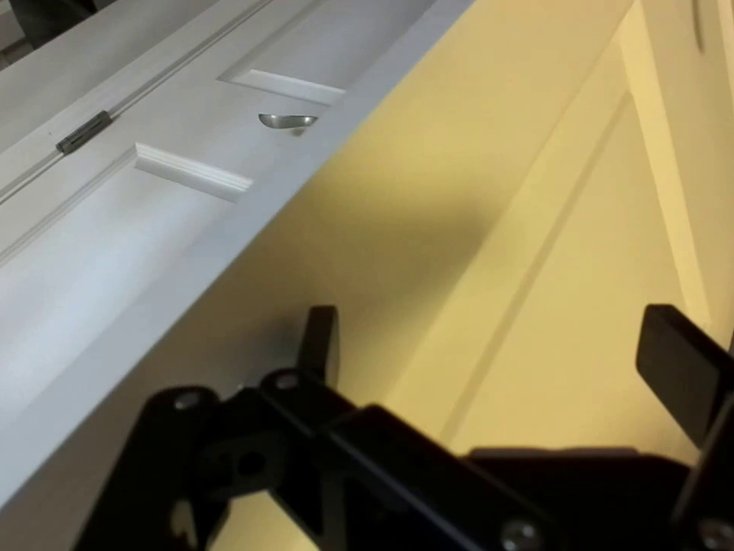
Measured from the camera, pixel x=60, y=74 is 1.015 meters away.
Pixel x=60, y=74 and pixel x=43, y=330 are 0.584 meters apart.
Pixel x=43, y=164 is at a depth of 0.856 meters.
